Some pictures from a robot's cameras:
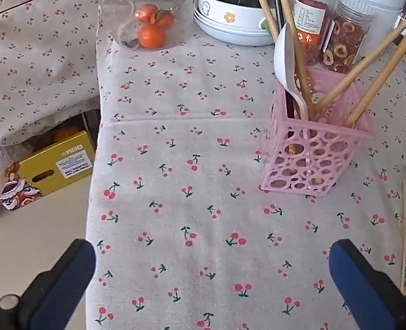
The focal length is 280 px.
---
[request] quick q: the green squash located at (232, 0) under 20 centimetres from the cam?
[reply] No.
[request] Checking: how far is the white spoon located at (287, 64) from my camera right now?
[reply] 19.2 centimetres.
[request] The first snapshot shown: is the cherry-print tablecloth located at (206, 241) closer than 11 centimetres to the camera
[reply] No.
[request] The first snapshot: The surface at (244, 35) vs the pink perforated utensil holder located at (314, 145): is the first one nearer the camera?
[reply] No.
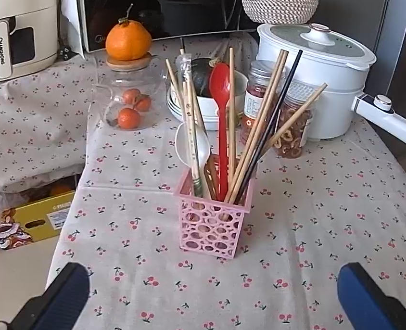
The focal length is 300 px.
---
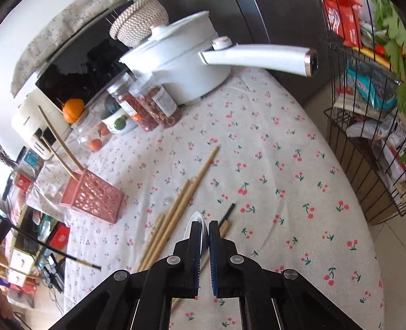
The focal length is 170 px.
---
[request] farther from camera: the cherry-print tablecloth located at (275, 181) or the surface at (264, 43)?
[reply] The surface at (264, 43).
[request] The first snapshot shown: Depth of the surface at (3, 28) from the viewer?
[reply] 35.3 centimetres.
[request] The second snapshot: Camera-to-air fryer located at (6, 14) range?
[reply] 43.9 centimetres.
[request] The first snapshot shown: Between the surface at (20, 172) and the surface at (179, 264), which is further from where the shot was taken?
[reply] The surface at (20, 172).
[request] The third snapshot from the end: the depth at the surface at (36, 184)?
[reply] 55.0 centimetres.
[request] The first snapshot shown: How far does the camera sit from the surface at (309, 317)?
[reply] 19.1 centimetres.
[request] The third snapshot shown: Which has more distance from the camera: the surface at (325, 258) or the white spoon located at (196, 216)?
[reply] The white spoon located at (196, 216).
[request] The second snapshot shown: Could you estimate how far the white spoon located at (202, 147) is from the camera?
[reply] 31.3 centimetres.
